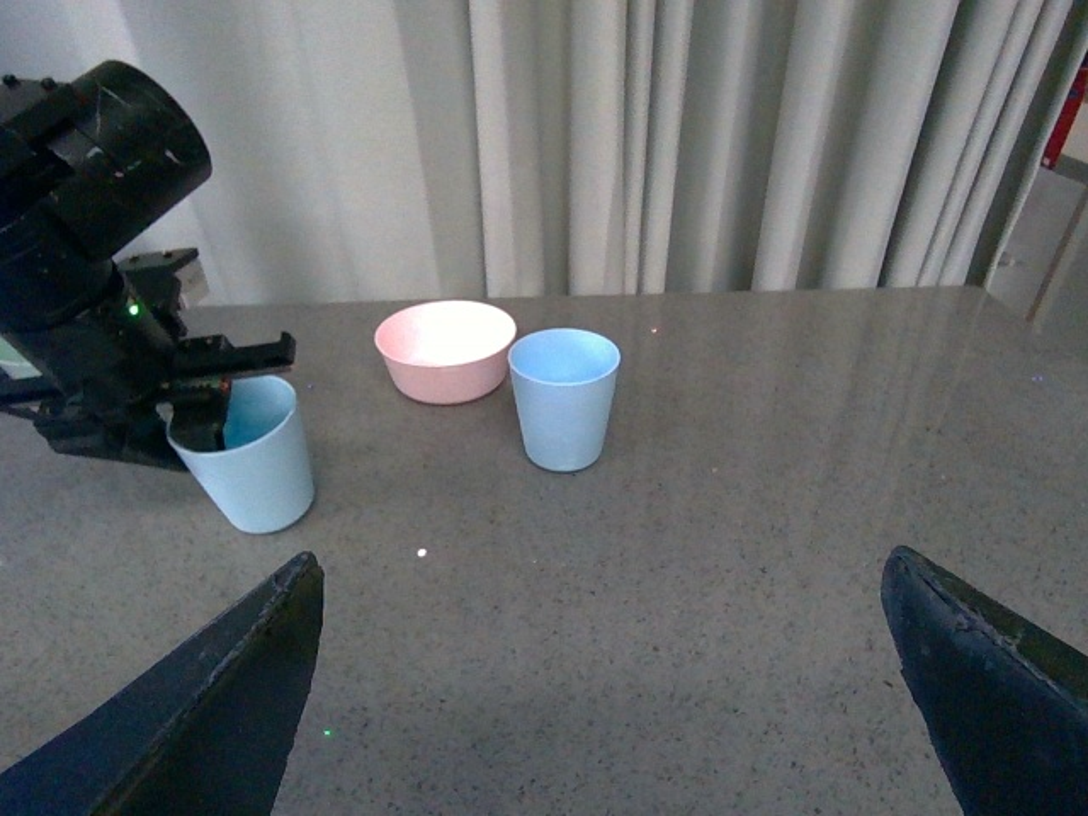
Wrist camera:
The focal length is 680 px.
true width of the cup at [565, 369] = 6.5 cm.
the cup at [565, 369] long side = 10.5 cm.
